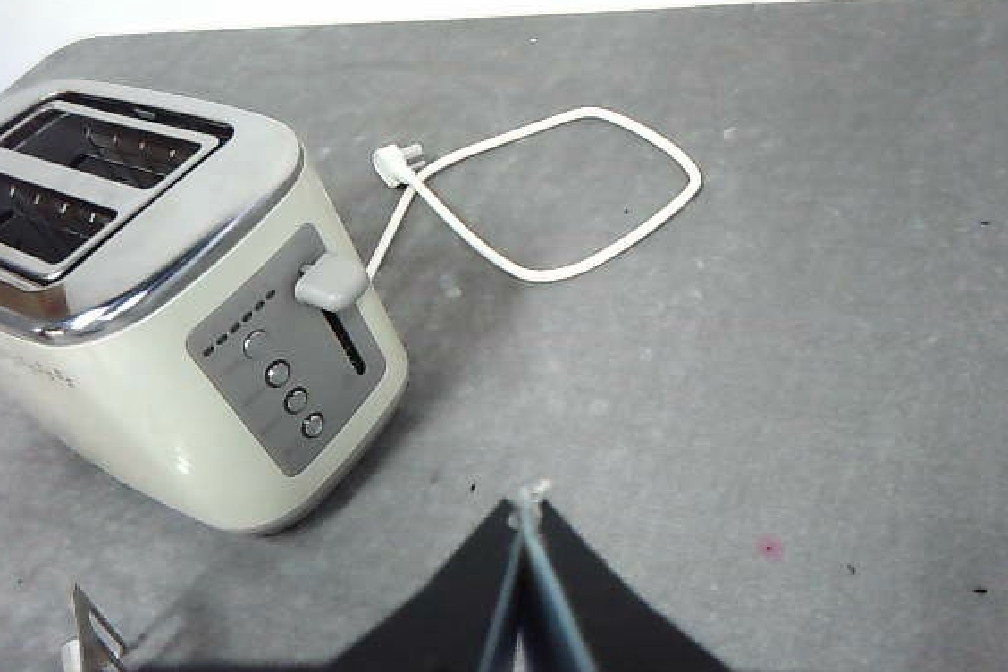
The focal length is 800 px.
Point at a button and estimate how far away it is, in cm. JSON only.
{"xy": [329, 283], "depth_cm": 37.3}
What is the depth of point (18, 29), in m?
1.044
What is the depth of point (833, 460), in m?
0.409
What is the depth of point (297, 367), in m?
0.396
